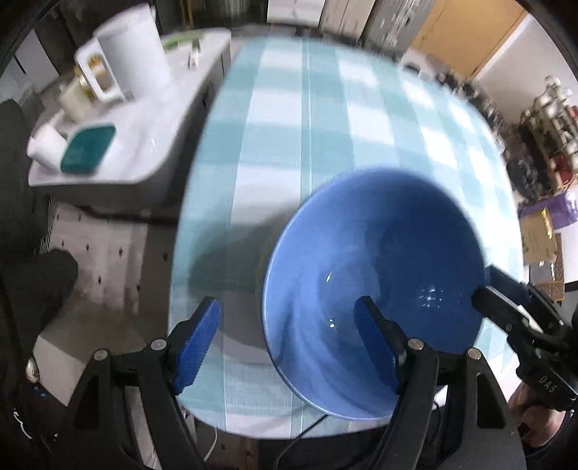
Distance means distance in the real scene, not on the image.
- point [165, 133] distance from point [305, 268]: 0.337 m
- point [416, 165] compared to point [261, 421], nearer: point [261, 421]
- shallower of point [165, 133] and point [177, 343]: point [177, 343]
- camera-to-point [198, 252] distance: 0.189 m
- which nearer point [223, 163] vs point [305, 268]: point [305, 268]
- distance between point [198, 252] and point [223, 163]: 0.092 m
